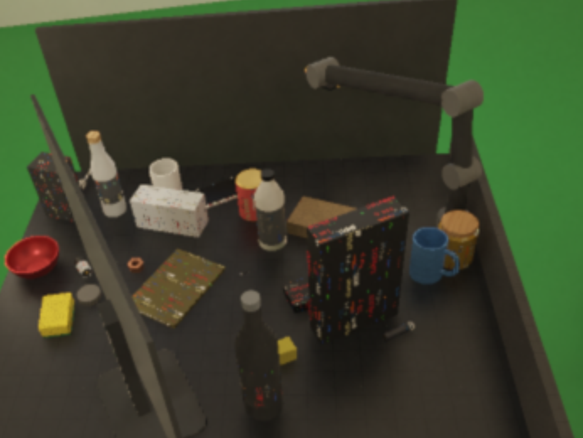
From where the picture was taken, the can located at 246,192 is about 1.58 m away.
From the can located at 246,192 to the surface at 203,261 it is 0.20 m.
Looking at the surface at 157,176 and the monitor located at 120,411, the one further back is the surface at 157,176.
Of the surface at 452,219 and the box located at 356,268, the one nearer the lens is the box located at 356,268.
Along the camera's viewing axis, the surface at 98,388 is 1.26 m out.
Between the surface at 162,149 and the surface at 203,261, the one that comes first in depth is the surface at 203,261.
